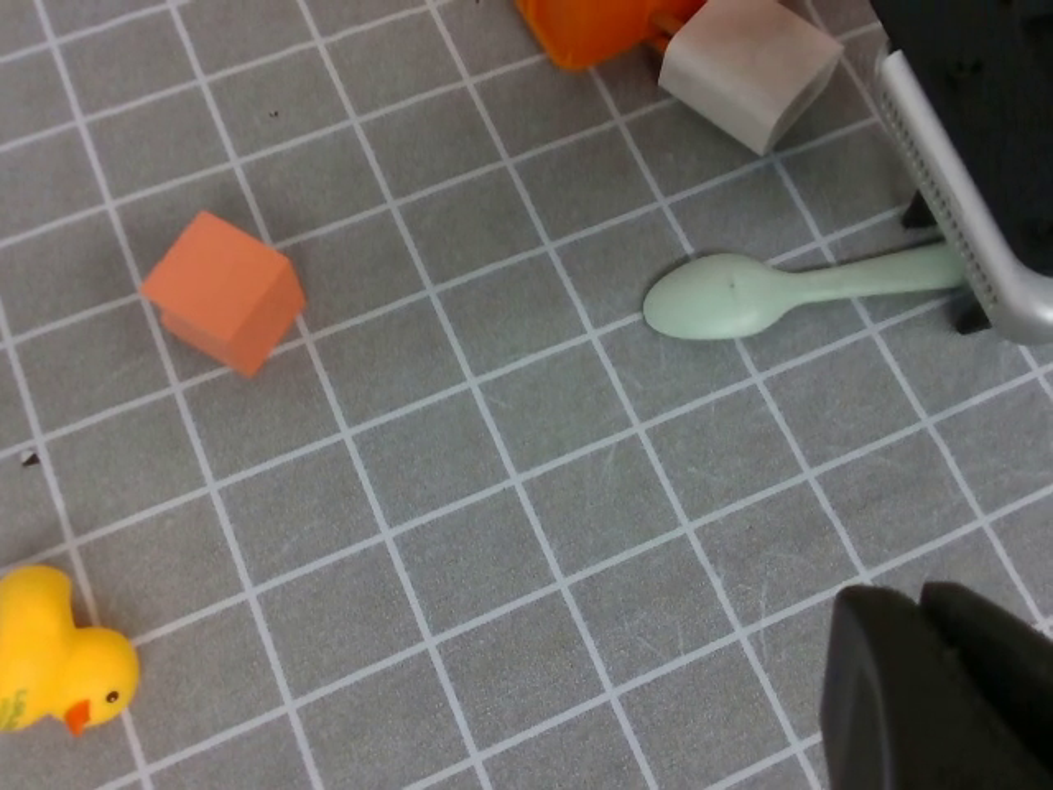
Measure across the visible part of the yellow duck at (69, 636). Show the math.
Actual size ~ 4.7 cm
Edges: (69, 578), (69, 731)
Size in pixels = 731 - 578 = 153 px
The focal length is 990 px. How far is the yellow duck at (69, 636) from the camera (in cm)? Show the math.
Distance from the camera = focal length * actual size / size in pixels = 990 * 4.7 / 153 = 30.4 cm
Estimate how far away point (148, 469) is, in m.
0.36
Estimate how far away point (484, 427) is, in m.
0.38
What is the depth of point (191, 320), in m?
0.34
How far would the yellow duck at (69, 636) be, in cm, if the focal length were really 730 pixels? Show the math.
Distance from the camera = focal length * actual size / size in pixels = 730 * 4.7 / 153 = 22.4 cm
